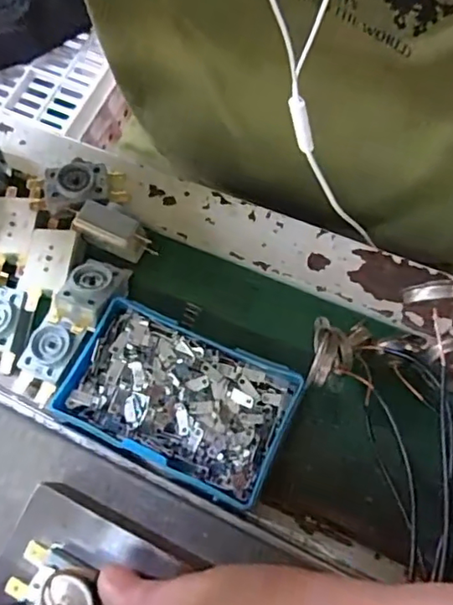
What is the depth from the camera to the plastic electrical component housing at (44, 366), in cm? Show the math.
Edges: (62, 321), (20, 394)
Real span across the view ≈ 4.8 cm
Span in pixels = sqrt((62 - 20)^2 + (394 - 321)^2) = 84 px
Focal length ≈ 560 px
Distance from the camera = focal length * real span / span in pixels = 560 * 4.8 / 84 = 32.0 cm
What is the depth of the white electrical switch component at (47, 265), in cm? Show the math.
Edges: (57, 229), (32, 312)
Real span across the view ≈ 5.0 cm
Span in pixels = sqrt((57 - 32)^2 + (312 - 229)^2) = 87 px
Distance from the camera = focal length * real span / span in pixels = 560 * 5.0 / 87 = 32.2 cm
